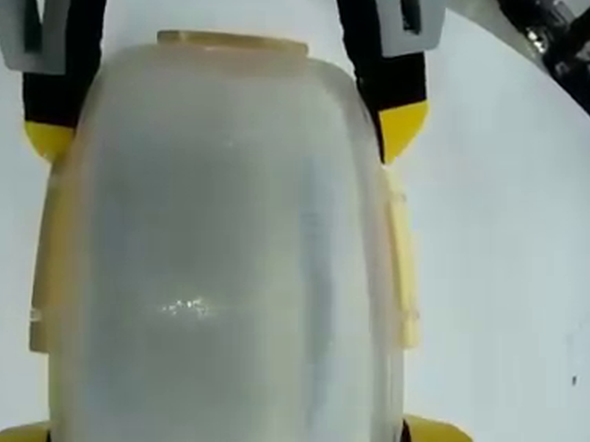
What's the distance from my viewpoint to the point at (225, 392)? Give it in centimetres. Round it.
Roughly 9 centimetres from the viewpoint.
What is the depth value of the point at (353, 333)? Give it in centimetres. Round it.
It's roughly 12 centimetres from the lens.
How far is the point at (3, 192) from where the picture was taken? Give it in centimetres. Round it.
I'd say 13 centimetres.
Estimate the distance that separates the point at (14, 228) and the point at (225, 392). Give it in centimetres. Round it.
Roughly 14 centimetres.
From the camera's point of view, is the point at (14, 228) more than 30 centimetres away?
no
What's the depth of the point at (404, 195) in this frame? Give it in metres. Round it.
Roughly 0.21 metres.
